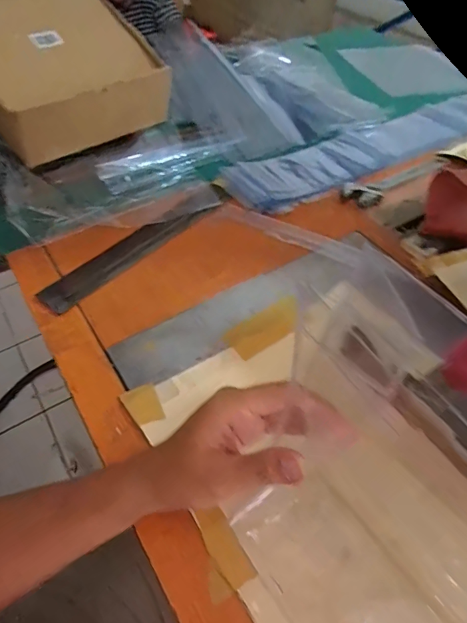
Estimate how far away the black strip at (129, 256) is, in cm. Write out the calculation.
Edge pixels: (45, 306), (221, 189)
Actual span across the view ~ 29.3 cm
Span in pixels = sqrt((221 - 45)**2 + (306 - 189)**2) = 211 px
Focal length ~ 400 px
Distance = focal length * actual span / span in pixels = 400 * 29.3 / 211 = 55.5 cm
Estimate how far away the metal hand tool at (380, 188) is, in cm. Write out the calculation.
Edge pixels: (339, 194), (444, 164)
Actual span across the view ~ 18.0 cm
Span in pixels = sqrt((444 - 339)**2 + (194 - 164)**2) = 109 px
Distance = focal length * actual span / span in pixels = 400 * 18.0 / 109 = 66.1 cm
